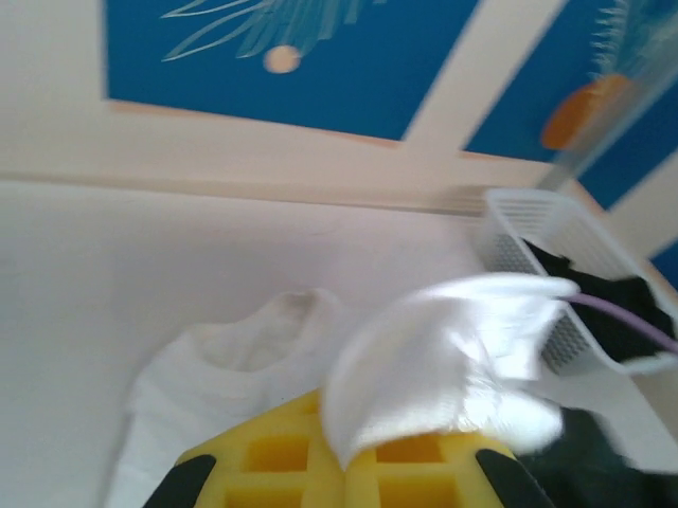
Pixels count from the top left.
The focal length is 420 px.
The distance between the lens and the spot at pixel 523,177 is 84.1 cm.
The straight-line distance between the spot at pixel 380,159 and the spot at pixel 523,177 is 34.8 cm.
The distance from the camera to the spot at pixel 406,397 is 7.4 cm.
The spot at pixel 647,79 lies at roughly 69.9 cm from the camera.
The spot at pixel 23,209 lies at roughly 48.0 cm from the camera.
The segment joining the spot at pixel 23,209 and the spot at pixel 406,397 has a length of 56.1 cm.
